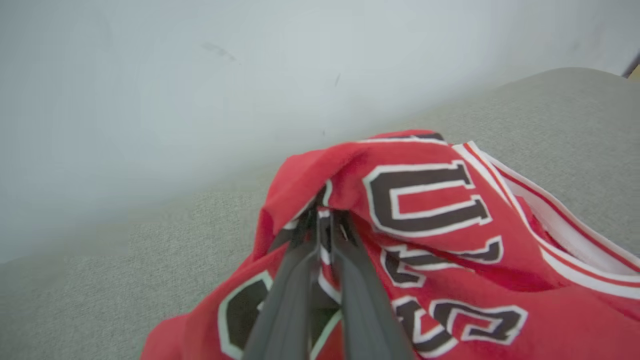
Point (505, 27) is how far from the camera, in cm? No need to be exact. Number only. 44
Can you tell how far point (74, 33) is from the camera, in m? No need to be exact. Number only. 0.24
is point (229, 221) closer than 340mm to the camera Yes.
